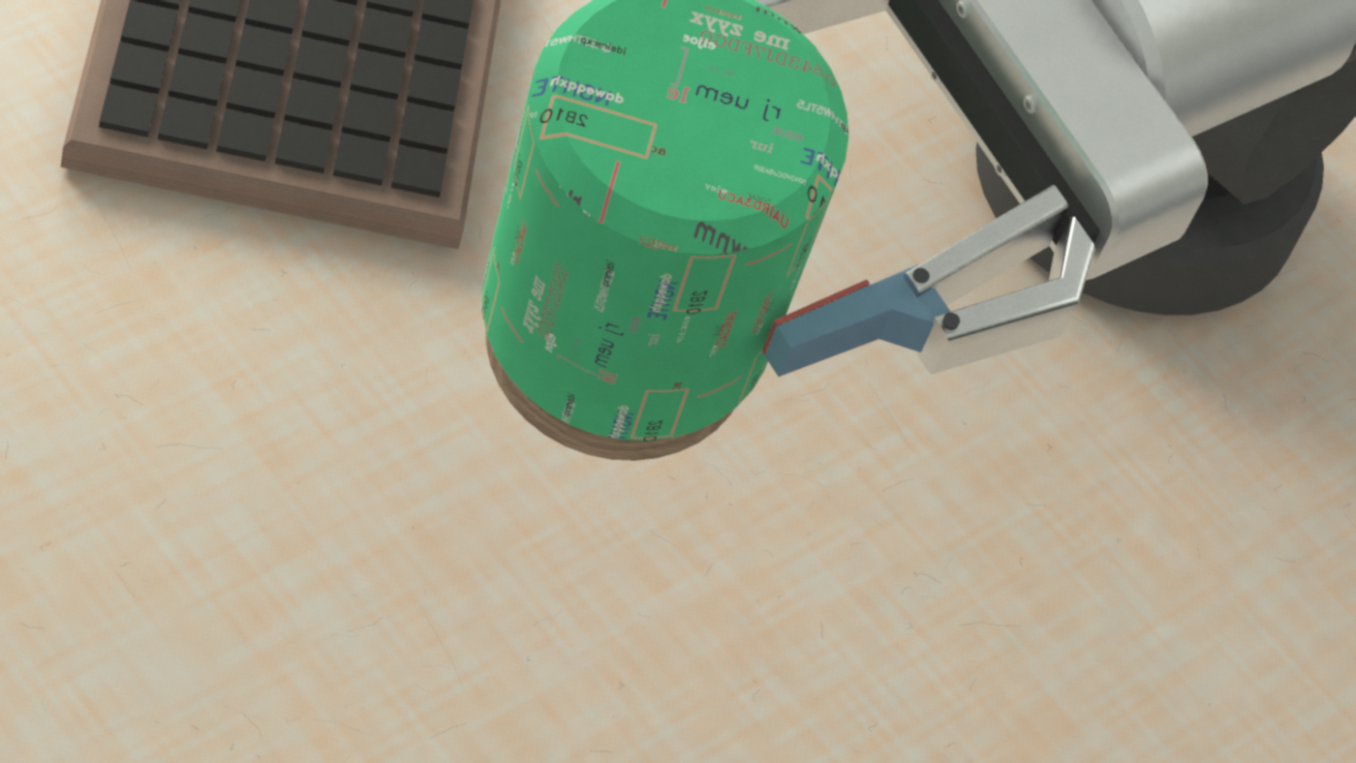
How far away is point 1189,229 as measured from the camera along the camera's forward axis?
1.222 metres

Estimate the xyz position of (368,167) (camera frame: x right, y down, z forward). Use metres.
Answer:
(-0.100, -0.069, 1.186)

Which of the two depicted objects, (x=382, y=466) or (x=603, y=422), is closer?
(x=603, y=422)

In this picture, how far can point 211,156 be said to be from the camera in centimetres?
117.9

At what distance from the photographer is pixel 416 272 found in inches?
46.69

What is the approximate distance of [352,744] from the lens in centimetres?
107.4

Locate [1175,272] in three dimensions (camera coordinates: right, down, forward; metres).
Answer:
(0.165, -0.036, 1.221)

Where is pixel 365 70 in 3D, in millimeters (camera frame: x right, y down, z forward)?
(-103, -102, 1211)

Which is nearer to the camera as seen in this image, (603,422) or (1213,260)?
(603,422)

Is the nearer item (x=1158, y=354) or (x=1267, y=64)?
(x=1267, y=64)

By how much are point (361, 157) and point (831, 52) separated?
188 millimetres

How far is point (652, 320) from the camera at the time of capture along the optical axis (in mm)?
934

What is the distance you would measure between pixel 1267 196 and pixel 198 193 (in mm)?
350

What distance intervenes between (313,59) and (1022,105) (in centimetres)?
30.1

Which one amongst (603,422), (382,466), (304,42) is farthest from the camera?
(304,42)

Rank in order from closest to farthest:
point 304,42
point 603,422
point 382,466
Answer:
point 603,422, point 382,466, point 304,42

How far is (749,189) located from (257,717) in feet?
0.851

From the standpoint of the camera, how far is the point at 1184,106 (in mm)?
1008

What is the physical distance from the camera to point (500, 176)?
1.218 meters

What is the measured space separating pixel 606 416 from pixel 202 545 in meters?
0.181

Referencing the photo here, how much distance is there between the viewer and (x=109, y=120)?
1.175m

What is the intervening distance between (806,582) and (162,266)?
0.744 feet

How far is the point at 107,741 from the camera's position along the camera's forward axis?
41.62 inches
